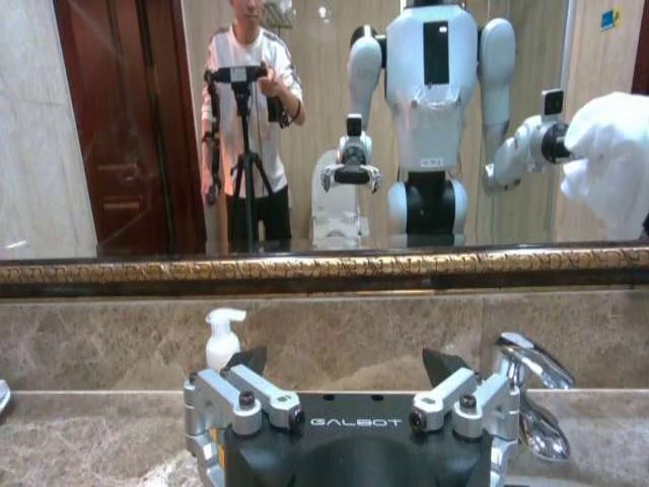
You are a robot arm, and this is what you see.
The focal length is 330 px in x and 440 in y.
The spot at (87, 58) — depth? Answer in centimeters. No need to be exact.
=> 154 centimeters
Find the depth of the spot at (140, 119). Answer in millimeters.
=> 1712 millimeters
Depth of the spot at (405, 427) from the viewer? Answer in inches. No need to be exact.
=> 5 inches
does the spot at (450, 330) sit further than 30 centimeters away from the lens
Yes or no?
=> yes
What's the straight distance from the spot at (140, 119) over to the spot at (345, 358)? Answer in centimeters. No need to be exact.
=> 168 centimeters
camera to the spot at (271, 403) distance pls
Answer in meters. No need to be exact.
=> 0.14 meters
